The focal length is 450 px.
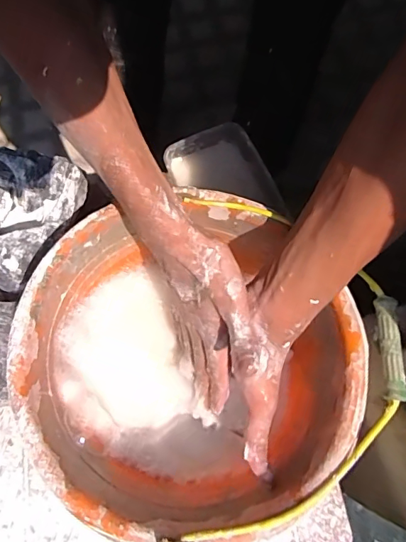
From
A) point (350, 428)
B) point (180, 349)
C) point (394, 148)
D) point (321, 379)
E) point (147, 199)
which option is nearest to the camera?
point (394, 148)

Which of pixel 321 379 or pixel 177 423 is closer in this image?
pixel 321 379

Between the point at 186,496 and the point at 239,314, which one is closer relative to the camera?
the point at 239,314

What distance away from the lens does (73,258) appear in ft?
1.307

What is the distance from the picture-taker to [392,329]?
1.223 ft

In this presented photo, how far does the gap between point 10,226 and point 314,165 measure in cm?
107.0

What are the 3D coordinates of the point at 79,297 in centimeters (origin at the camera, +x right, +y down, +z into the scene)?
(-12.4, 2.5, 44.1)

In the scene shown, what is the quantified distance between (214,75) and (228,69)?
1.53 inches

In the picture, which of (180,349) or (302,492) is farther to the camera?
(180,349)

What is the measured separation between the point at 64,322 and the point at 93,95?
0.222 m

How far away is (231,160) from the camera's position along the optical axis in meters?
0.607

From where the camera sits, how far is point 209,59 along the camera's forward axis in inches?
46.02

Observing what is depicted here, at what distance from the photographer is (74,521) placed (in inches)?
19.91

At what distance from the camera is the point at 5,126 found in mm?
1097

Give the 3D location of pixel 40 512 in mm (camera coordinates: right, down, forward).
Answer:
(-179, 259, 505)

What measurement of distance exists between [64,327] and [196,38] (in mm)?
1032

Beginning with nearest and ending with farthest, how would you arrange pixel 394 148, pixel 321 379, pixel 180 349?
pixel 394 148
pixel 321 379
pixel 180 349

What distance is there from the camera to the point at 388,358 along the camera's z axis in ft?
1.217

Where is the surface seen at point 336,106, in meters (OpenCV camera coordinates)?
(0.399, -0.502, 1.354)

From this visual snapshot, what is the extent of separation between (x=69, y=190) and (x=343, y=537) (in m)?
0.456

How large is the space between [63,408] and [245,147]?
0.380m

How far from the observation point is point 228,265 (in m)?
0.348

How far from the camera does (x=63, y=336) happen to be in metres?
0.422
